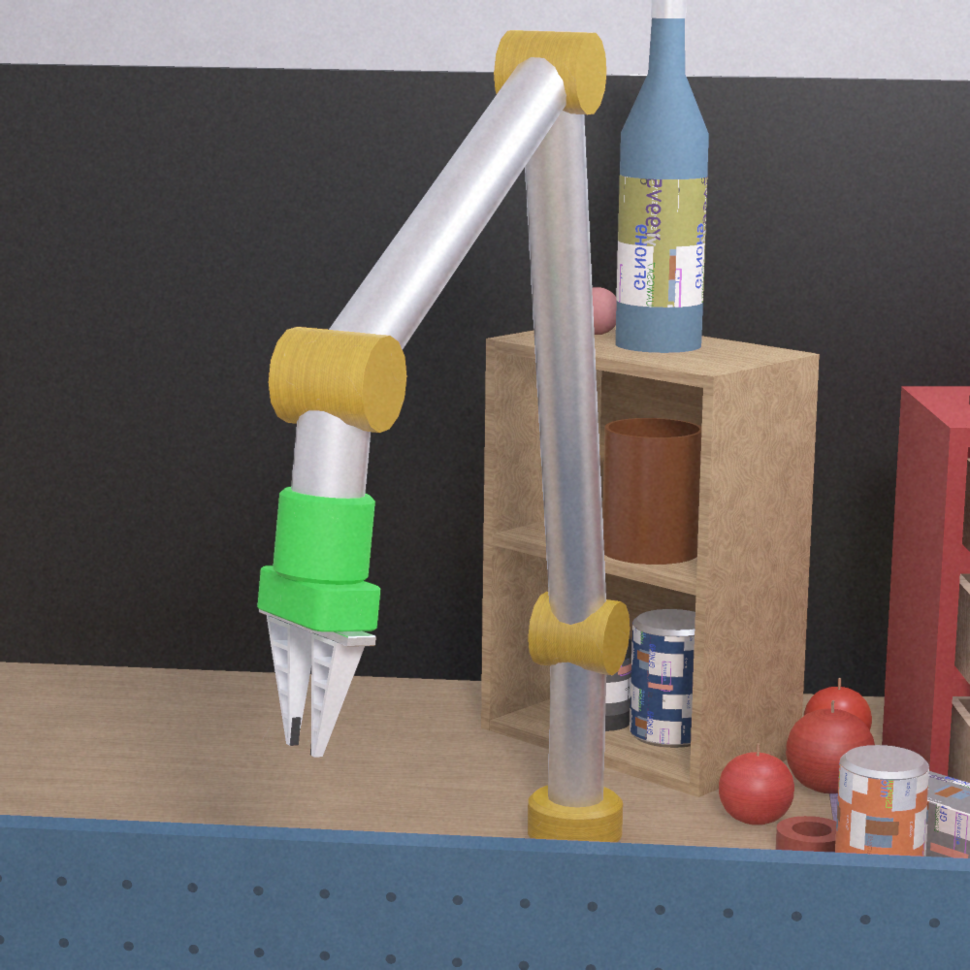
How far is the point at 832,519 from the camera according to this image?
238.6cm

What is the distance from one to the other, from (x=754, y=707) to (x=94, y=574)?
0.802m

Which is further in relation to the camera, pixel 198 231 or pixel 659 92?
pixel 198 231

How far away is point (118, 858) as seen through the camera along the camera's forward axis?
141.1cm

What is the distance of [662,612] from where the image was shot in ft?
6.873

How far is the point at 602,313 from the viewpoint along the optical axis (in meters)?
2.063

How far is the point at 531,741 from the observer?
210.2cm

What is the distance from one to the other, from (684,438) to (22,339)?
0.798 metres

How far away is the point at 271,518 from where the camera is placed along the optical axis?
2.439m

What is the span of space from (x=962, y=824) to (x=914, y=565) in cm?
30.7

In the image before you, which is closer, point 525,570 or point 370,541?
point 370,541

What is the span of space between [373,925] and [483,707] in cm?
73.5

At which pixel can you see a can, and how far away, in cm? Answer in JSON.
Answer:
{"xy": [662, 677], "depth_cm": 204.9}

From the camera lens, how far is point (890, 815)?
1698mm

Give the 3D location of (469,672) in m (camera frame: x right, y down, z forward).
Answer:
(-0.016, 0.200, 2.459)

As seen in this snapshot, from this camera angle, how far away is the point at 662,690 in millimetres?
2052

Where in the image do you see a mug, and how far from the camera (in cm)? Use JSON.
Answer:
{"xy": [651, 490], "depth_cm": 198.2}

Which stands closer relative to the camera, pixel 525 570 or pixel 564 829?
pixel 564 829

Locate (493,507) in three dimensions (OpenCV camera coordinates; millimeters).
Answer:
(7, 21, 2087)
